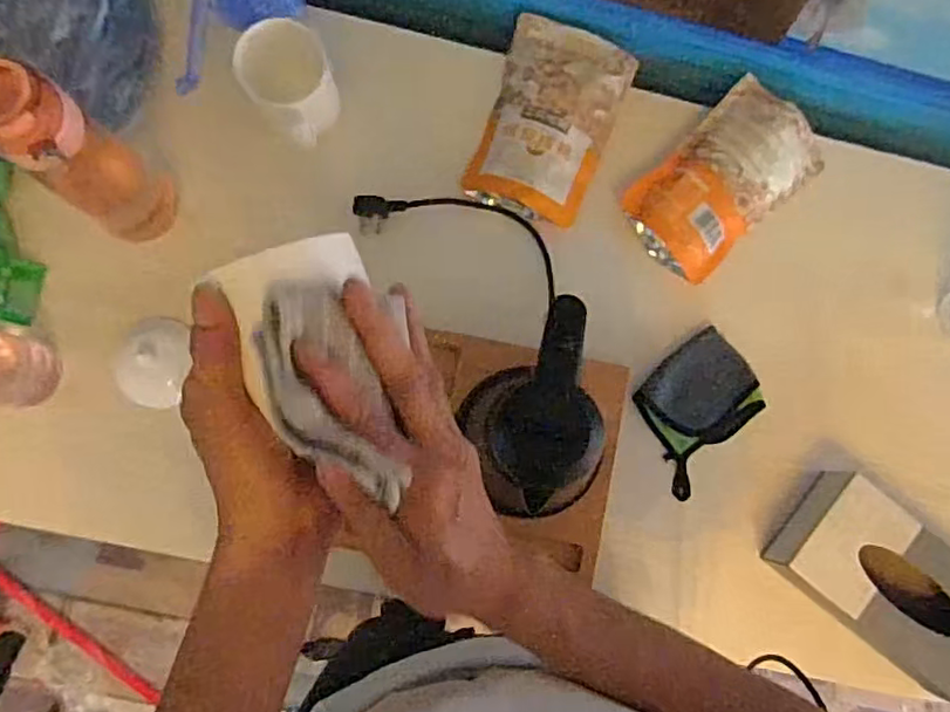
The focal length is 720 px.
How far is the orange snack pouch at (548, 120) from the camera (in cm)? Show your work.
Edges: (582, 29), (515, 209)
Physical span ≈ 20.8 cm
Apparent span = sqrt((582 - 515)^2 + (209 - 29)^2) = 192 px
Depth = focal length * physical span / apparent span = 720 * 20.8 / 192 = 78.0 cm
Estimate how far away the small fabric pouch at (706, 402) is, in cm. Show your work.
Edges: (712, 325), (679, 501)
Physical span ≈ 19.6 cm
Apparent span = sqrt((712 - 679)^2 + (501 - 325)^2) = 179 px
Depth = focal length * physical span / apparent span = 720 * 19.6 / 179 = 78.8 cm
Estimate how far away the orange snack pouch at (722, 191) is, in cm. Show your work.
Edges: (648, 253), (798, 108)
Physical span ≈ 22.9 cm
Apparent span = sqrt((798 - 648)^2 + (253 - 108)^2) = 209 px
Depth = focal length * physical span / apparent span = 720 * 22.9 / 209 = 78.9 cm
